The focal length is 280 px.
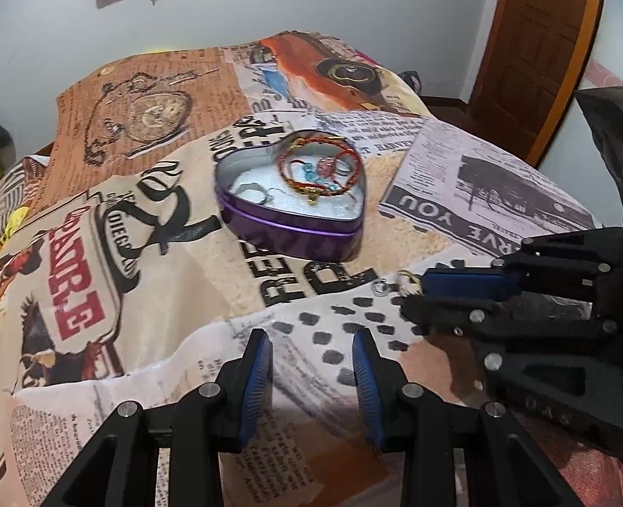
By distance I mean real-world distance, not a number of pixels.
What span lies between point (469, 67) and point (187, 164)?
2228 millimetres

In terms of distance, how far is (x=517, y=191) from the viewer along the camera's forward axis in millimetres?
217

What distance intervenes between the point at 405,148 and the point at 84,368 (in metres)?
0.311

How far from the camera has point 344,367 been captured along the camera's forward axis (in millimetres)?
119

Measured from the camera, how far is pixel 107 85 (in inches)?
14.45

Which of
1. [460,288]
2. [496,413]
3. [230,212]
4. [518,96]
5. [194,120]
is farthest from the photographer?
[518,96]

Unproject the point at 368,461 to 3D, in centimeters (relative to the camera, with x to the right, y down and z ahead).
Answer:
(2.3, 8.3, 8.9)

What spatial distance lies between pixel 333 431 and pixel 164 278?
0.123 metres

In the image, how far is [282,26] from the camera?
1034 mm

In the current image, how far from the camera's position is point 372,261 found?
0.555 ft

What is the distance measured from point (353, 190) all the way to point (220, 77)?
43.9cm

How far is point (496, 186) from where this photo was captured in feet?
0.727

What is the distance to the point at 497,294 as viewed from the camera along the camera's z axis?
12.6 centimetres

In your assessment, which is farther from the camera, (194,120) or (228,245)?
(194,120)

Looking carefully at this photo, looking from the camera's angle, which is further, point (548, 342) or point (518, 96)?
point (518, 96)

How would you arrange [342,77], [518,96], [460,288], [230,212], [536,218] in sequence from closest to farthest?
[460,288] < [230,212] < [536,218] < [342,77] < [518,96]

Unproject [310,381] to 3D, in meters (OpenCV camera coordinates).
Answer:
(-0.001, 0.055, 0.113)

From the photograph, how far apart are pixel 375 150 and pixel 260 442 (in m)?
0.239

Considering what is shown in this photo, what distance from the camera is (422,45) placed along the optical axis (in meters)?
1.314

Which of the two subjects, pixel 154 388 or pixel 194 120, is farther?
pixel 194 120

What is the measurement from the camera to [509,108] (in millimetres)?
1367

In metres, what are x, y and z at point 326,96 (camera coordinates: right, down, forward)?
(0.029, -0.313, 0.499)

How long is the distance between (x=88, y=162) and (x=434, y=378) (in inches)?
20.33
